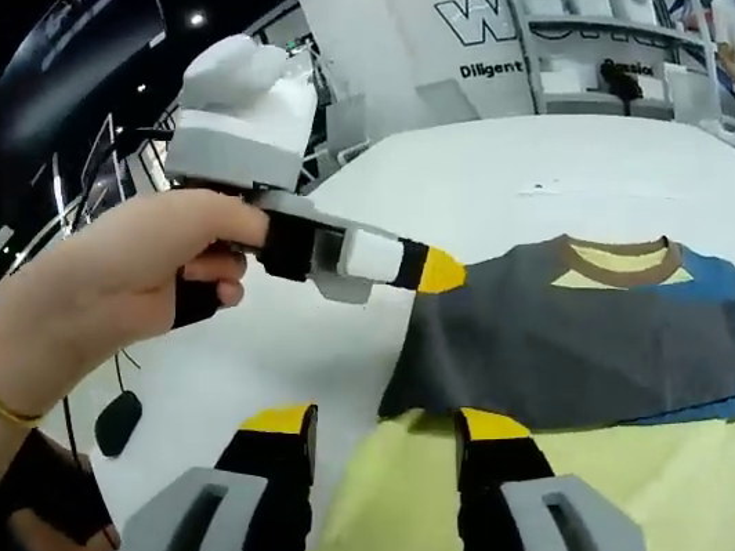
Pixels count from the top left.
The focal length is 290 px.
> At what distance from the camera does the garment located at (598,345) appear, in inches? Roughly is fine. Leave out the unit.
6
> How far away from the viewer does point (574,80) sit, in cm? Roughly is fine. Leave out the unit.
118
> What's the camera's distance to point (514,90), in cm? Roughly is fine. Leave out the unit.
181
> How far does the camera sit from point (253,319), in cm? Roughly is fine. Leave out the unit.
32
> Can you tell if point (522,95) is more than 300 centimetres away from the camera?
no
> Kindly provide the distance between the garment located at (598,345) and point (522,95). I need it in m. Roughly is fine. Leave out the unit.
2.51
